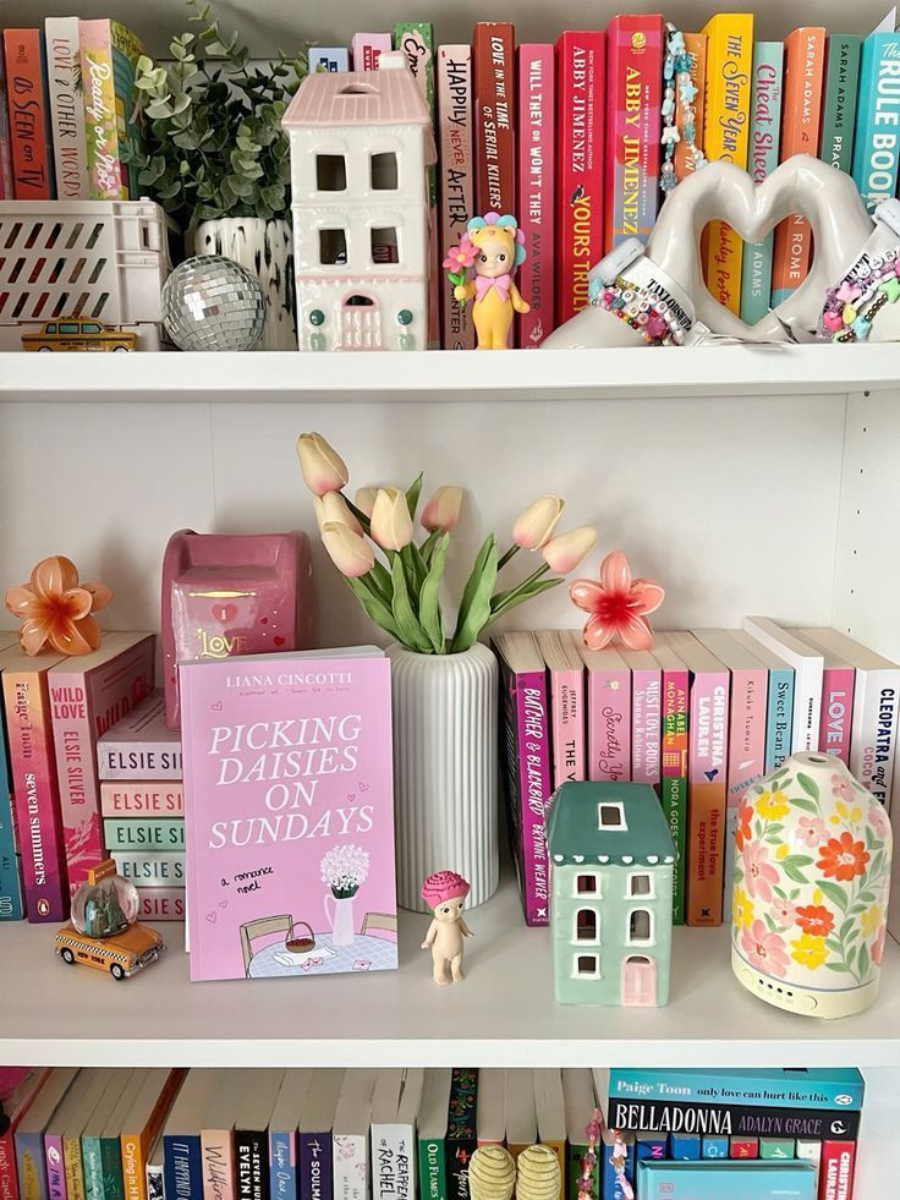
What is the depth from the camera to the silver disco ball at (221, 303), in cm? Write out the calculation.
Edge pixels: (161, 302), (267, 302)
True size parallel to the image plane ~ 7.9 cm
Size in pixels = 267 - 161 = 106 px
Focal length ~ 940 px
Distance = focal length * true size / size in pixels = 940 * 7.9 / 106 = 70.1 cm
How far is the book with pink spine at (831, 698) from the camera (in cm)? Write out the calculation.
Edge pixels: (826, 644), (845, 764)
True size parallel to the image plane ~ 9.9 cm
Size in pixels = sqrt((845 - 826)**2 + (764 - 644)**2) = 121 px
Distance = focal length * true size / size in pixels = 940 * 9.9 / 121 = 76.9 cm
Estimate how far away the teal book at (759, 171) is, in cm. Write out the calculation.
Edge pixels: (770, 41), (755, 323)
True size parallel to the image plane ~ 22.6 cm
Size in pixels = sqrt((770 - 755)**2 + (323 - 41)**2) = 282 px
Distance = focal length * true size / size in pixels = 940 * 22.6 / 282 = 75.3 cm
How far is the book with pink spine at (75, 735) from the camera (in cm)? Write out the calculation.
Edge pixels: (102, 639), (100, 862)
True size parallel to the image plane ~ 18.5 cm
Size in pixels = sqrt((102 - 100)**2 + (862 - 639)**2) = 223 px
Distance = focal length * true size / size in pixels = 940 * 18.5 / 223 = 78.0 cm
